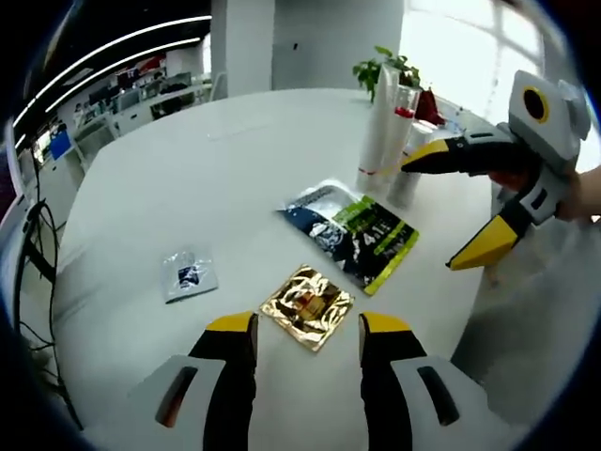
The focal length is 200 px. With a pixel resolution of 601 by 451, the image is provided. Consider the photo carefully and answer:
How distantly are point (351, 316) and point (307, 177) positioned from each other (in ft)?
0.73

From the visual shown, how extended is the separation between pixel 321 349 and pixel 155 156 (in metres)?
0.52

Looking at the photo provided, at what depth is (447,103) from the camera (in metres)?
1.50

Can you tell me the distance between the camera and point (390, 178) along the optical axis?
30.9 cm

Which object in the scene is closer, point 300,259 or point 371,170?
point 300,259

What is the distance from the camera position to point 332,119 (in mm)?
565

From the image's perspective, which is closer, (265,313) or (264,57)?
(265,313)

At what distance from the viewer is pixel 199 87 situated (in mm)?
1667

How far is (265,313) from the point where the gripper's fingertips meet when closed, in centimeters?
5.7

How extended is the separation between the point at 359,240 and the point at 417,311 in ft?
0.35

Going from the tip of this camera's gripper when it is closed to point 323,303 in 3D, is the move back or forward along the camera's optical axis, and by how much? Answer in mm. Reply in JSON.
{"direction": "forward", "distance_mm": 47}

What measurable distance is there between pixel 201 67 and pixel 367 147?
17.407 ft

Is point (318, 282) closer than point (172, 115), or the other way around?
point (318, 282)

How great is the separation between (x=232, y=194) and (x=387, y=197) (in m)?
0.23

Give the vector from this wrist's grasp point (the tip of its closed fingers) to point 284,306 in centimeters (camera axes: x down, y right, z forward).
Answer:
(2.3, -1.6, 4.3)

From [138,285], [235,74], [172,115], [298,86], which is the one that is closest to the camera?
[138,285]

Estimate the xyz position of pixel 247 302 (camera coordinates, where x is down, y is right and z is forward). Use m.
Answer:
(0.071, -0.053, 0.169)

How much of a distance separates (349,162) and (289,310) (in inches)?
11.62

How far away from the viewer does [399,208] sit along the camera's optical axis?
0.28 m

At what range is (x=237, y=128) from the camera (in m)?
0.47

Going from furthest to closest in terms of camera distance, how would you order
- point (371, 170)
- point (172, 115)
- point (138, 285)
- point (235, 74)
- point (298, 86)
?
point (298, 86), point (235, 74), point (172, 115), point (371, 170), point (138, 285)

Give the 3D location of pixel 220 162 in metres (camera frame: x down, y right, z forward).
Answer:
(-0.118, -0.160, 0.341)

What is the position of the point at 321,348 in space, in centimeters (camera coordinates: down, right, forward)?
(10.3, 1.4, 14.3)

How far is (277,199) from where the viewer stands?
0.886 ft

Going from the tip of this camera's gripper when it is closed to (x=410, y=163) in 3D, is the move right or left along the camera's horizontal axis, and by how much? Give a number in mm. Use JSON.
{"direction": "right", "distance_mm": 77}

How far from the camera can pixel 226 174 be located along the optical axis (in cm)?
31.0

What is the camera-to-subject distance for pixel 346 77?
216.6cm
